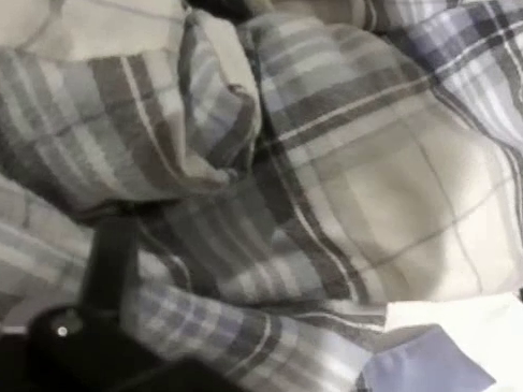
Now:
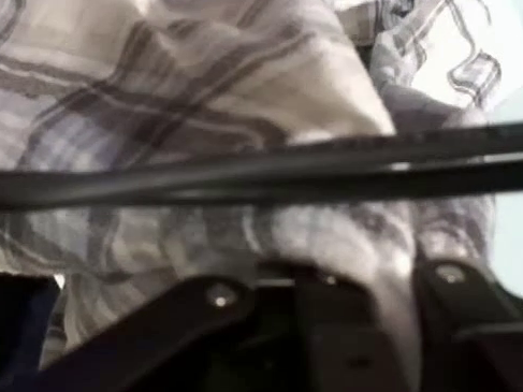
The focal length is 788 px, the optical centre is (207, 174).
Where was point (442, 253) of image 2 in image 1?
moved
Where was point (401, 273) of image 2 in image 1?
moved
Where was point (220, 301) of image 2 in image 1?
on the gripper
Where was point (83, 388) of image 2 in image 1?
on the gripper
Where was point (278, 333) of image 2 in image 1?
on the gripper
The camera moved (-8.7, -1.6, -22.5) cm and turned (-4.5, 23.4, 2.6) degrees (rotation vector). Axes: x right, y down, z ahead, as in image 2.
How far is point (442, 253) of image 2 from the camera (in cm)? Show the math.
Same point in image 1: it moved, so can't triangulate
Depth: about 14.1 cm
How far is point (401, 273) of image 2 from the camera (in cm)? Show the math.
Same point in image 1: it moved, so can't triangulate
Depth: about 13.3 cm
